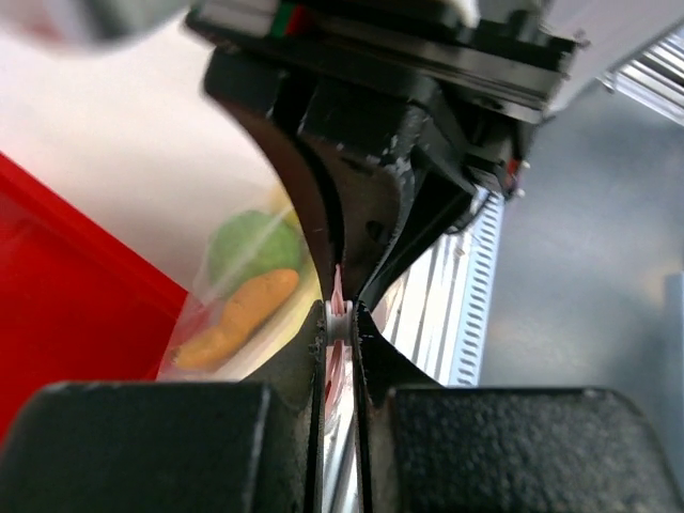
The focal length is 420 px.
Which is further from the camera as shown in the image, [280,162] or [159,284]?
[159,284]

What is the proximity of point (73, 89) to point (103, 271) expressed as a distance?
194 millimetres

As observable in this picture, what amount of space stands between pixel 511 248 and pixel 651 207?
0.967 feet

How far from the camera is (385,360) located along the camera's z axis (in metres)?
0.09

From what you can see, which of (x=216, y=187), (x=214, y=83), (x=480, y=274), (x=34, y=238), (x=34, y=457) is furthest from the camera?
(x=480, y=274)

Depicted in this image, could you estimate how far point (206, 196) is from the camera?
1.429ft

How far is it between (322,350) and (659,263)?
715 millimetres

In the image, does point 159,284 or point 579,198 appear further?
point 579,198

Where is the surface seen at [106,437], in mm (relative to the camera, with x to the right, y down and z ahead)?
(-18, 14, 32)

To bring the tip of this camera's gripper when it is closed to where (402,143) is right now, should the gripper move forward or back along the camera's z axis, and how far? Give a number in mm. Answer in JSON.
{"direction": "back", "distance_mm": 59}

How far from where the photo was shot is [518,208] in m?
0.56

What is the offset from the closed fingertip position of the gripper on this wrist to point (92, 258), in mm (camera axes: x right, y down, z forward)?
(-230, -19, 229)

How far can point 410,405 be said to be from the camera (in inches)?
1.31

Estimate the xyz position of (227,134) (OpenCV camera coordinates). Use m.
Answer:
(-0.130, -0.138, 0.458)

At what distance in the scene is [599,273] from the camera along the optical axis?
583 millimetres

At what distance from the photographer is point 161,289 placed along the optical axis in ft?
1.10

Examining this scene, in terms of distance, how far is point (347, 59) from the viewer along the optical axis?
77 millimetres

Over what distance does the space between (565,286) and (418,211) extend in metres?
0.48

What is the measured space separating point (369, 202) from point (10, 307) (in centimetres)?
38.4

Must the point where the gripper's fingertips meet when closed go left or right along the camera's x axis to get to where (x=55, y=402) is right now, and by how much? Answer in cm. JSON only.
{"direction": "left", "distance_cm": 2.2}

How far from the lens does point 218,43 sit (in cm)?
8.8

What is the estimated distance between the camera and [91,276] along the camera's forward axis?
1.249 feet

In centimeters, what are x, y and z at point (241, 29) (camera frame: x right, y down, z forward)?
(-2.1, -4.5, 8.1)

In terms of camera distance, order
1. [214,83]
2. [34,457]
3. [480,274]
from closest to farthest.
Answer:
1. [34,457]
2. [214,83]
3. [480,274]

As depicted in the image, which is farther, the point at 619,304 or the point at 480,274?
the point at 619,304

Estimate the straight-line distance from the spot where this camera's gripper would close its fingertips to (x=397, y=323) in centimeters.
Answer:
33.0

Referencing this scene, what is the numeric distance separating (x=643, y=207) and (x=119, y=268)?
72.5cm
